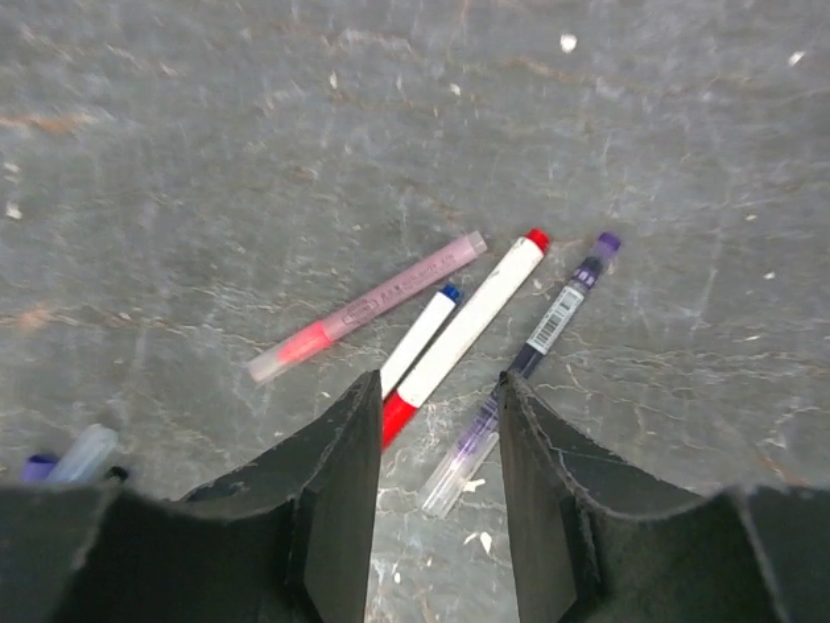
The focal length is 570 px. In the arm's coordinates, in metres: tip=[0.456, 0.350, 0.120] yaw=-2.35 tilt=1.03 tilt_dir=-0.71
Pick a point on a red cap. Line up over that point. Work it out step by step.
Red cap: at (401, 409)
Going straight down, the gripper lands at: (470, 388)
Error right in the image ≈ -0.029 m
Error up in the image ≈ -0.009 m
Image right, in the arm's axes = (cos(yaw), sin(yaw)) = (cos(-2.35), sin(-2.35)) = (-0.703, -0.711)
Image up, in the arm's axes = (-sin(yaw), cos(yaw)) = (0.711, -0.703)
Move = error right * image right + error up * image up = -0.029 * (-0.703, -0.711) + (-0.009) * (0.711, -0.703) = (0.014, 0.027) m
New position = tip + move = (0.456, 0.350) + (0.014, 0.027) = (0.470, 0.377) m
Length of the move = sqrt(0.014^2 + 0.027^2) = 0.030 m
Lined up before the move (within 0.02 m)? 0.030 >= 0.02, so no
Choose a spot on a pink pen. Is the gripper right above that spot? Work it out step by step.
Pink pen: at (316, 337)
Going straight down, the gripper lands at: (470, 388)
Error right in the image ≈ -0.067 m
Error up in the image ≈ 0.022 m
Image right, in the arm's axes = (cos(yaw), sin(yaw)) = (cos(-2.35), sin(-2.35)) = (-0.703, -0.711)
Image up, in the arm's axes = (-sin(yaw), cos(yaw)) = (0.711, -0.703)
Move = error right * image right + error up * image up = -0.067 * (-0.703, -0.711) + 0.022 * (0.711, -0.703) = (0.063, 0.032) m
New position = tip + move = (0.456, 0.350) + (0.063, 0.032) = (0.519, 0.382) m
Length of the move = sqrt(0.063^2 + 0.032^2) = 0.071 m
Lined up (within 0.02 m)? 0.071 >= 0.02, so no
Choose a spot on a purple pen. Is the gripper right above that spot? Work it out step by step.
Purple pen: at (459, 465)
Going straight down, the gripper lands at: (470, 388)
Error right in the image ≈ -0.004 m
Error up in the image ≈ -0.033 m
Image right, in the arm's axes = (cos(yaw), sin(yaw)) = (cos(-2.35), sin(-2.35)) = (-0.703, -0.711)
Image up, in the arm's axes = (-sin(yaw), cos(yaw)) = (0.711, -0.703)
Move = error right * image right + error up * image up = -0.004 * (-0.703, -0.711) + (-0.033) * (0.711, -0.703) = (-0.021, 0.026) m
New position = tip + move = (0.456, 0.350) + (-0.021, 0.026) = (0.435, 0.376) m
Length of the move = sqrt((-0.021)^2 + 0.026^2) = 0.033 m
Lined up (within 0.02 m)? 0.033 >= 0.02, so no
